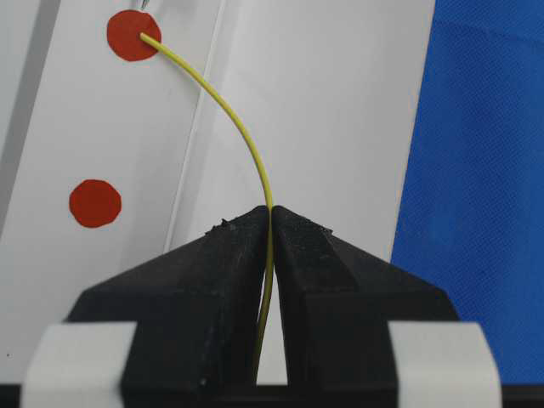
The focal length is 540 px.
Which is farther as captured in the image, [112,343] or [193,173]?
[193,173]

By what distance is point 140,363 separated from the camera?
0.209ft

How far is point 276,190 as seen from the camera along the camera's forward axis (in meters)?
0.207

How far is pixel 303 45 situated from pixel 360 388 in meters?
0.172

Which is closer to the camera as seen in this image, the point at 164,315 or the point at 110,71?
the point at 164,315

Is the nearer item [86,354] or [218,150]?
[86,354]

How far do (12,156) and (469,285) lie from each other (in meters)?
0.182

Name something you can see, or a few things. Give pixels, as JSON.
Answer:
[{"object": "solder", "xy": [242, 135]}]

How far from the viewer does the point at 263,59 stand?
0.688 ft

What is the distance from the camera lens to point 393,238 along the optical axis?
214mm

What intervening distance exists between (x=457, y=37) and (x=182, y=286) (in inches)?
7.53

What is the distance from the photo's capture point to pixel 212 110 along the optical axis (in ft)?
0.674

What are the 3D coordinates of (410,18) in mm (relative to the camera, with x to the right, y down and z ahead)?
(60, -74, 218)

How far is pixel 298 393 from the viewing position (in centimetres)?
7.2

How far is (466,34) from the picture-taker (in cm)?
22.7

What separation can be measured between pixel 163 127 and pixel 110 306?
0.395 ft

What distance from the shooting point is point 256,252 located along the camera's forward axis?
0.131m

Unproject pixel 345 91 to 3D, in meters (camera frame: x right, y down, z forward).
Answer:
(0.033, -0.043, 0.213)
